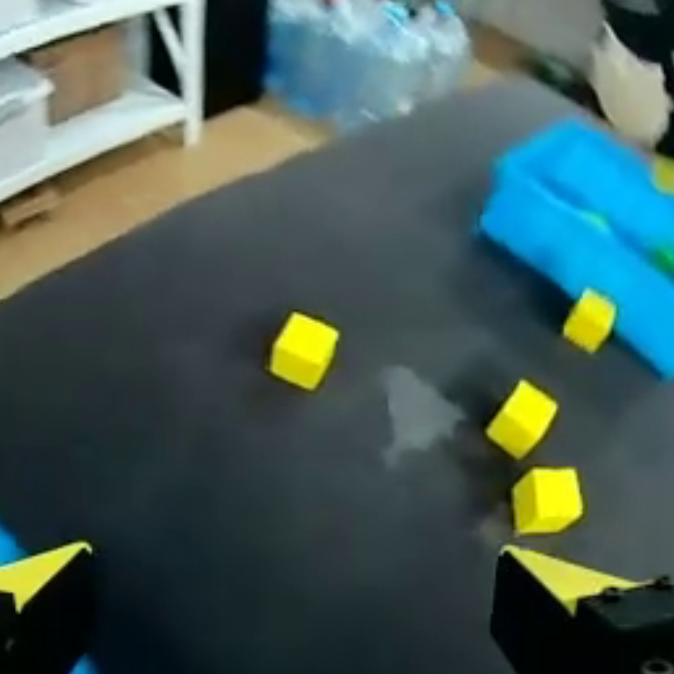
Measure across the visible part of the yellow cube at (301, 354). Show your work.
Physical size ≈ 4.3 cm
Edge pixels: (288, 382), (318, 321)
Size in pixels = √((318 − 288)² + (382 − 321)²) = 68 px
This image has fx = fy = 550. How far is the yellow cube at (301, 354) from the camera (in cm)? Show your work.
Distance = focal length × physical size / size in pixels = 550 × 4.3 / 68 = 34.8 cm
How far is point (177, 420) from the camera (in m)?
0.330
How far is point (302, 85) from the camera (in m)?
1.789
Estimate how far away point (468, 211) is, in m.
0.481
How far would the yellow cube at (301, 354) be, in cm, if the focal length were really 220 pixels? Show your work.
Distance = focal length × physical size / size in pixels = 220 × 4.3 / 68 = 13.9 cm
